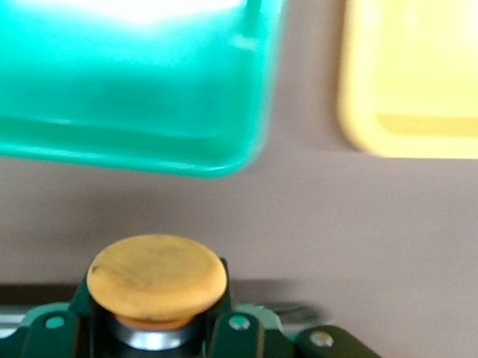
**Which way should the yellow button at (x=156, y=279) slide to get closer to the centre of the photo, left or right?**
right

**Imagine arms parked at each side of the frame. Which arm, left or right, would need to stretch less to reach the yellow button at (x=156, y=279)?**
left

